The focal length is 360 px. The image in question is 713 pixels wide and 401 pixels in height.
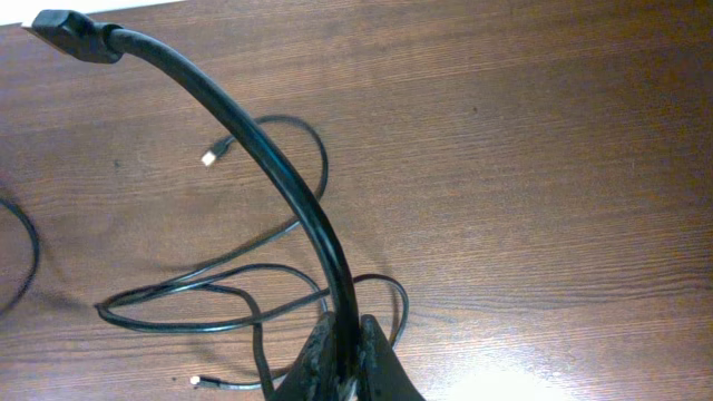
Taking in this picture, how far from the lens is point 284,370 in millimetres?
378

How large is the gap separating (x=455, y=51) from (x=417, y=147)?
12.7cm

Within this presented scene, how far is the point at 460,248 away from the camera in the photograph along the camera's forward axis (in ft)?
1.278

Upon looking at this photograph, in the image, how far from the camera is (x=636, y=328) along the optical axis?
37.0 centimetres

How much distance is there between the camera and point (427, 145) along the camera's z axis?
40.9 cm

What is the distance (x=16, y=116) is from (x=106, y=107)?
0.113m

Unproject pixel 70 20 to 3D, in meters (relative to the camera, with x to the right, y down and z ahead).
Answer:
(-0.072, -0.045, 0.091)

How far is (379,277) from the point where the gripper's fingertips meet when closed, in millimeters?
297

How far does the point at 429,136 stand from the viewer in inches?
16.18

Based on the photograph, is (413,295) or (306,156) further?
(306,156)

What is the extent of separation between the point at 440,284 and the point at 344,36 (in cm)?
31.0

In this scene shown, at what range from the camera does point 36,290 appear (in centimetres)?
40.2

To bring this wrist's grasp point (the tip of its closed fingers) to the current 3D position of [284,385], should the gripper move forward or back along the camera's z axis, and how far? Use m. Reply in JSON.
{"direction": "back", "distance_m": 0.035}

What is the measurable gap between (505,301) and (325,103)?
295mm

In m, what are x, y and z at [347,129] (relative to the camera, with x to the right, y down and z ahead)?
(-0.007, -0.080, 0.416)

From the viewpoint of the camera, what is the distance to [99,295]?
0.398 meters

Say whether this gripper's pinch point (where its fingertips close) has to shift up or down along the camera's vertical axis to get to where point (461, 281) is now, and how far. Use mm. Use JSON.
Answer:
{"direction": "down", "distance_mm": 52}

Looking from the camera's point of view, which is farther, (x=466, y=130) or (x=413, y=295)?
(x=466, y=130)

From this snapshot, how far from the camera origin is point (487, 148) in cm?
40.6

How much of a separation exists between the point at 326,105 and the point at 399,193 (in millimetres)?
133

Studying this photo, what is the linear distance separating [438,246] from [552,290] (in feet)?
0.415

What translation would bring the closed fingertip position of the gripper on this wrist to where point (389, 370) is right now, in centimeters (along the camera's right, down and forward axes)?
(0.7, -0.5, -3.1)

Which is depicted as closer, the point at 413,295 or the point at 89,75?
the point at 413,295

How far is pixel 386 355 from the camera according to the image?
0.069 meters

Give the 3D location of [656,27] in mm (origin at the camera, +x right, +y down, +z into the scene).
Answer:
(357, -202, 422)
